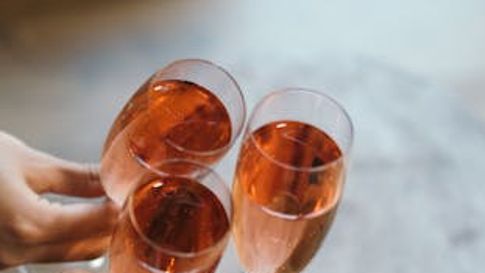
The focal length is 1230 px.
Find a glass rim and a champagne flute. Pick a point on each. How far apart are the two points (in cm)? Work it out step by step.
Glass rim: at (309, 92), depth ≈ 62.7 cm
Champagne flute: at (169, 245), depth ≈ 58.8 cm
Difference in the image plane ≈ 10.7 cm
Depth difference = 62.7 − 58.8 = 3.9 cm
Distance = √(difference in the image plane² + depth difference²) = √(10.7² + 3.9²) = 11.4 cm
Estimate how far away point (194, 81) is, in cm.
62.5
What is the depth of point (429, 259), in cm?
73.5
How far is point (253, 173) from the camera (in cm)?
60.0
